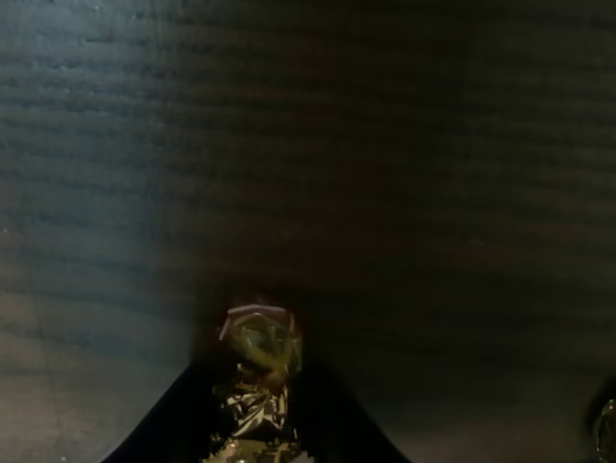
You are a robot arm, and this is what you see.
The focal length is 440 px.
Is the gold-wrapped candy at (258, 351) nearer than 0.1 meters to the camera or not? yes
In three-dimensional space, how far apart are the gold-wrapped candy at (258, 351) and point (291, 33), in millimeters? roughly 56 millimeters
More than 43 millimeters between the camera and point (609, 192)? yes
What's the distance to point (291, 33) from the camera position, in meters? roughly 0.065 meters
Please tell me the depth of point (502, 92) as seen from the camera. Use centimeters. roughly 7.2 centimeters
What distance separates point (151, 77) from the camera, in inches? roughly 2.6 inches
